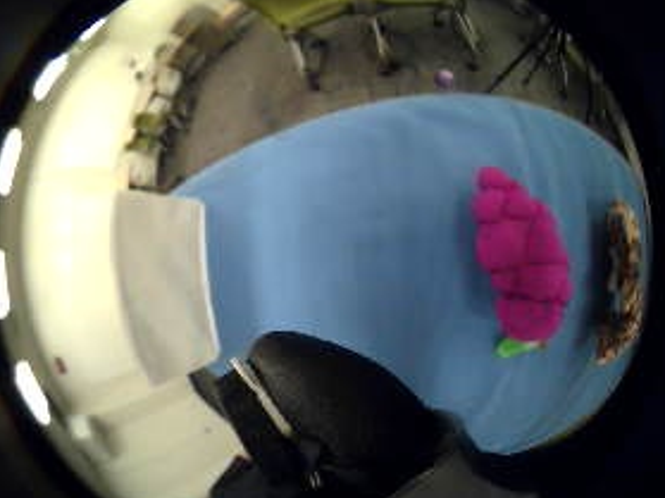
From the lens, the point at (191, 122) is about 143.6 centimetres away.
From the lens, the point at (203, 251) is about 27.6 centimetres away.
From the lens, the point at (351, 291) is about 18.1 centimetres away.
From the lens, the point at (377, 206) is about 16.7 centimetres away.
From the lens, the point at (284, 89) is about 96.9 centimetres away.
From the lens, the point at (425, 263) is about 15.4 centimetres away.
